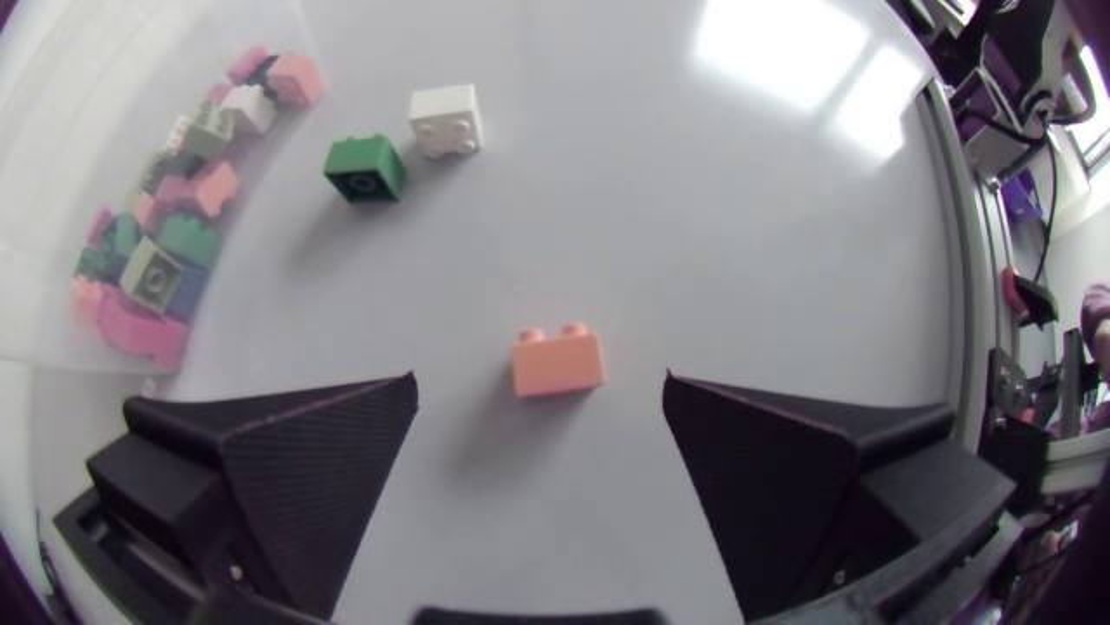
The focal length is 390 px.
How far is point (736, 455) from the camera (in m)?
0.066
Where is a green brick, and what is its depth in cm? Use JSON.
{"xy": [365, 171], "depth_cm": 16.3}
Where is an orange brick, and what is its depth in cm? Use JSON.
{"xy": [557, 363], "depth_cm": 13.4}
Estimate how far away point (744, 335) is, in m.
0.165
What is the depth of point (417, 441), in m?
0.156
